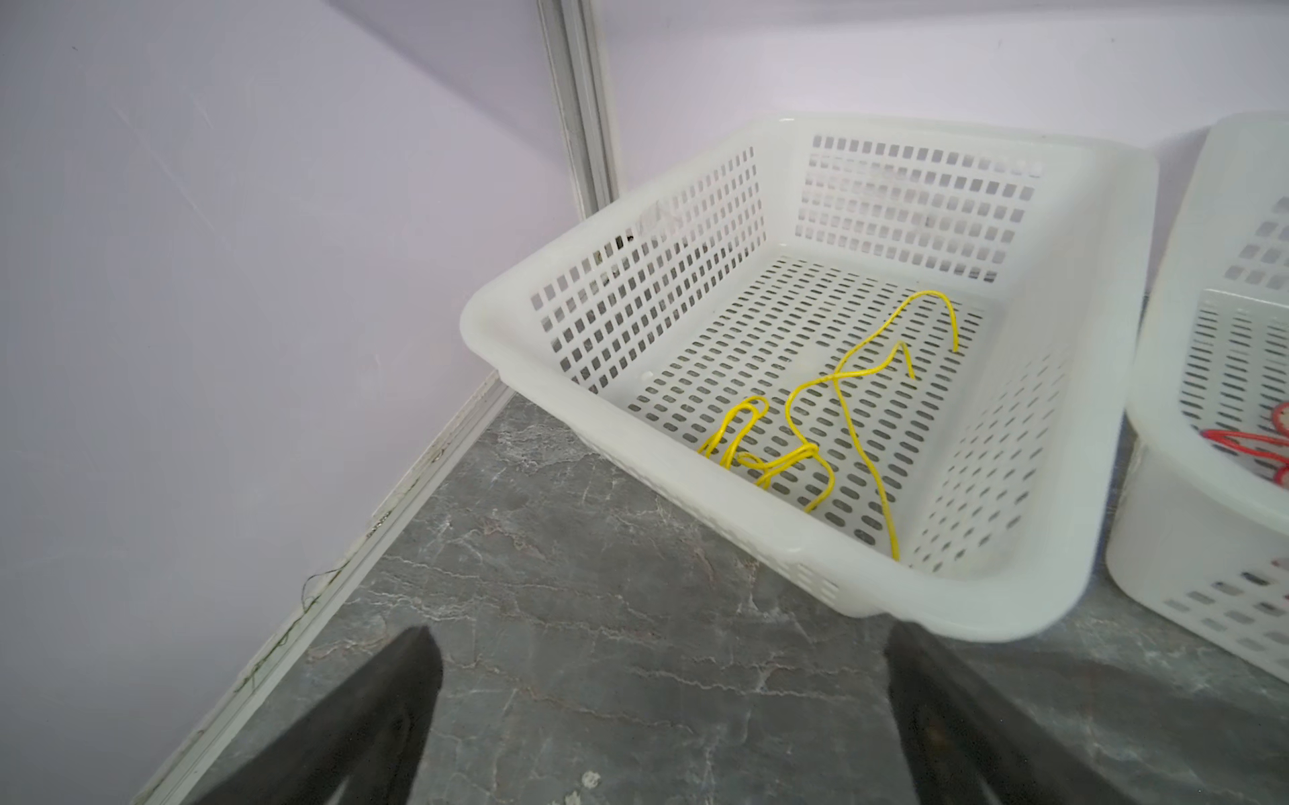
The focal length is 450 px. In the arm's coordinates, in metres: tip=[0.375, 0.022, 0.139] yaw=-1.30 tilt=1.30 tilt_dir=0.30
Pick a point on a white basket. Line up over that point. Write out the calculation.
White basket: at (705, 297)
Where the gripper would land: (679, 786)
Offset right in the picture ≈ 0.039 m
Offset up in the picture ≈ 0.300 m
Picture right, in the arm's axes = (cos(yaw), sin(yaw)) = (cos(-1.30), sin(-1.30)) = (0.267, -0.964)
Picture up, in the arm's axes = (-sin(yaw), cos(yaw)) = (0.964, 0.267)
Move = offset right * picture right + offset up * picture up = 0.039 * (0.267, -0.964) + 0.300 * (0.964, 0.267) = (0.300, 0.043) m
New position = tip + move = (0.375, 0.022) + (0.300, 0.043) = (0.675, 0.065) m
Distance to move = sqrt(0.300^2 + 0.043^2) = 0.303 m
Lined up to begin with (within 0.02 m)? 0.303 >= 0.02, so no
